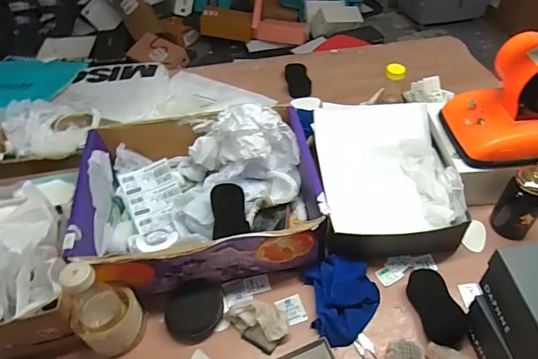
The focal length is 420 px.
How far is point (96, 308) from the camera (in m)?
0.576
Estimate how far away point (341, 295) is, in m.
0.688
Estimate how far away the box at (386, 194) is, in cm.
85.7
